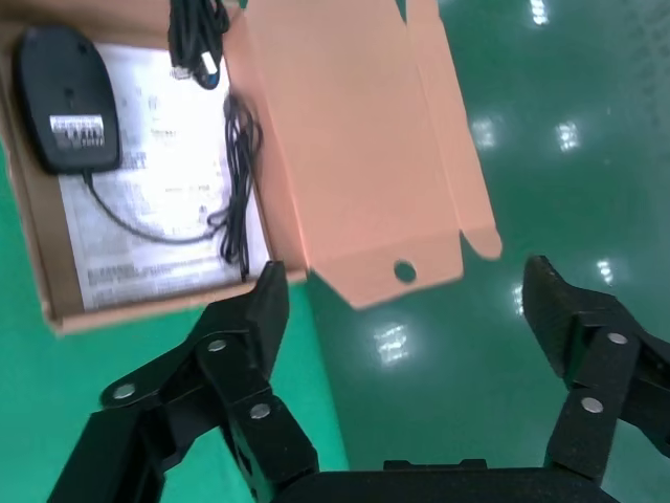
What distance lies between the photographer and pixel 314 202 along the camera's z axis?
378mm

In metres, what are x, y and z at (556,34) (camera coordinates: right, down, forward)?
(0.414, -0.407, 0.818)

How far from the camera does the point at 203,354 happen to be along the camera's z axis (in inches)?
4.22

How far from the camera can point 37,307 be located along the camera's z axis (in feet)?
1.07

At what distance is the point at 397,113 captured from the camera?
1.411 ft

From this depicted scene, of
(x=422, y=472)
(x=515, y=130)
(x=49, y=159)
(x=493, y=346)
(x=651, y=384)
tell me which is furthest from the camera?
(x=515, y=130)

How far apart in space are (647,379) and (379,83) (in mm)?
380

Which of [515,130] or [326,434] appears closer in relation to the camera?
[326,434]

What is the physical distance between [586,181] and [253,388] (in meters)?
0.82

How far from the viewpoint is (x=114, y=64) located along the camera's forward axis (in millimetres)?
379

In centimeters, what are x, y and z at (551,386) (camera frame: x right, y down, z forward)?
(29.7, 18.5, 59.8)

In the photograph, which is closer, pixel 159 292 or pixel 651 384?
pixel 651 384

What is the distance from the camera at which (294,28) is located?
0.40m

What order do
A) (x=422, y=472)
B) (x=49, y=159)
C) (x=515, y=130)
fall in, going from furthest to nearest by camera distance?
(x=515, y=130) > (x=49, y=159) > (x=422, y=472)

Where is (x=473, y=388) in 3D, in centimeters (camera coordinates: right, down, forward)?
(16.4, 16.1, 52.3)

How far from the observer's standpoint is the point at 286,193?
0.38 metres

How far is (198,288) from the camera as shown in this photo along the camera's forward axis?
37.6cm

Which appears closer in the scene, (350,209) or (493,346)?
(350,209)

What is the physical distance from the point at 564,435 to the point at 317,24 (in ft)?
1.34

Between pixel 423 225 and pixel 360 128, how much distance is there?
0.346 ft

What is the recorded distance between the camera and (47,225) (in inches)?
13.16

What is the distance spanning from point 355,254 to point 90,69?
238 mm

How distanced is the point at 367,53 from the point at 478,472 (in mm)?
419
